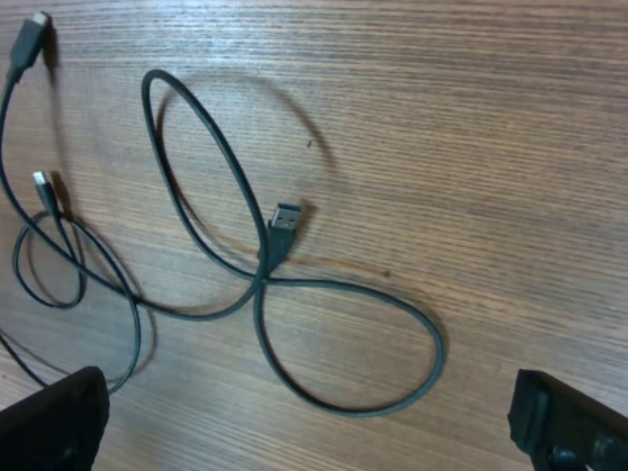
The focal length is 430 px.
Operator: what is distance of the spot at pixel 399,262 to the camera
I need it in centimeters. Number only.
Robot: 21.2
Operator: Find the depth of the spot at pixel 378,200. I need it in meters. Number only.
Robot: 0.205
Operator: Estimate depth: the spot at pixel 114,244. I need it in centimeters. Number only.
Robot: 27.3
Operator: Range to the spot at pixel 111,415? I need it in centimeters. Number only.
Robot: 34.1
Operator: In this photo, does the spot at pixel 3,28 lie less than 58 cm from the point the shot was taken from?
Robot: Yes.
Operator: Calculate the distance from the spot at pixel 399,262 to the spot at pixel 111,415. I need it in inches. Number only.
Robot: 10.9
